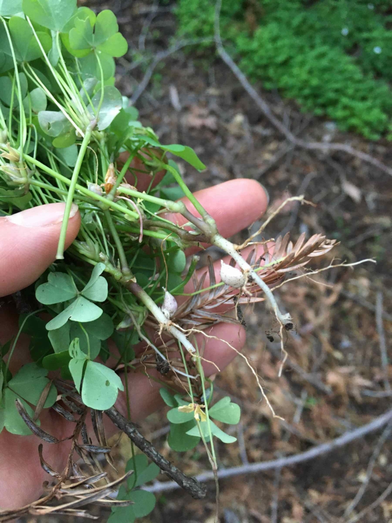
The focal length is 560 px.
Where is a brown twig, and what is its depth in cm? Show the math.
Position in the image: (156, 456)
Edges: (106, 410), (204, 497)
Apparent size = sqrt((204 - 106)**2 + (497 - 410)**2) = 131 px
True size ~ 2.8 cm
Distance = focal length * true size / apparent size = 560 * 2.8 / 131 = 12.0 cm
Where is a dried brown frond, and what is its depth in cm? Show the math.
Position in the image: (224, 296)
Edges: (143, 371), (320, 235)
Apparent size = sqrt((320 - 143)**2 + (371 - 235)**2) = 223 px
True size ~ 4.9 cm
Distance = focal length * true size / apparent size = 560 * 4.9 / 223 = 12.3 cm
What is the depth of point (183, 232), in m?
0.11
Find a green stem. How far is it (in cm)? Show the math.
Position in the image: (71, 193)
Edges: (57, 259), (89, 125)
Apparent size = sqrt((89 - 57)**2 + (259 - 125)**2) = 138 px
True size ~ 2.7 cm
Distance = focal length * true size / apparent size = 560 * 2.7 / 138 = 11.0 cm
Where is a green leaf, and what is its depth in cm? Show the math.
Position in the image: (180, 152)
Edges: (143, 136), (204, 165)
Apparent size = sqrt((204 - 143)**2 + (165 - 136)**2) = 68 px
True size ~ 1.5 cm
Distance = focal length * true size / apparent size = 560 * 1.5 / 68 = 12.4 cm
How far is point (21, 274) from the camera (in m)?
0.11
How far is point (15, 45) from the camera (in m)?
0.12
